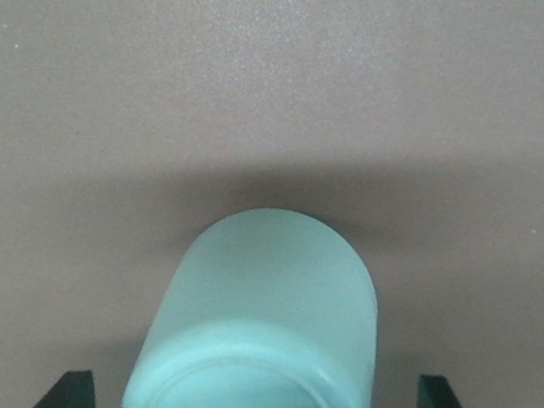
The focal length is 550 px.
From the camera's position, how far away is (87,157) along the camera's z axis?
0.649 feet

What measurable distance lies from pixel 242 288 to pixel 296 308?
1.5 cm

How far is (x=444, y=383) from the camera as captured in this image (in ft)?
0.458

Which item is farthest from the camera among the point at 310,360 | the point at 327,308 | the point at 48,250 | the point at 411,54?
the point at 48,250

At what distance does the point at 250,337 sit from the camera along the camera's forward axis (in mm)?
116

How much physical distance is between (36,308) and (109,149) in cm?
6.7

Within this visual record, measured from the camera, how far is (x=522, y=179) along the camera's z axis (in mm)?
186

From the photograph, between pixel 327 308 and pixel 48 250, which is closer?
pixel 327 308

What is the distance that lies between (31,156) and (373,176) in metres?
0.122

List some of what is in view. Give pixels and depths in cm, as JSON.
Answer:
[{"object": "mint green cup", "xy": [252, 373], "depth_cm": 11.5}]

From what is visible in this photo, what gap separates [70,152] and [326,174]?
0.300 feet

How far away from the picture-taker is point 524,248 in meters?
0.190

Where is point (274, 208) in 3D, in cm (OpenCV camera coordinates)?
(0.1, 0.2, 19.6)

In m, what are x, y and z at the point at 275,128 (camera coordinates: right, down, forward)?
(0.001, -0.026, 0.190)

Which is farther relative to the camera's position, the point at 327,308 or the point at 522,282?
the point at 522,282

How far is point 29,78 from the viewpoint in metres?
0.195

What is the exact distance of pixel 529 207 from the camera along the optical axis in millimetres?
187

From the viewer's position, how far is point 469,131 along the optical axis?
0.185 meters
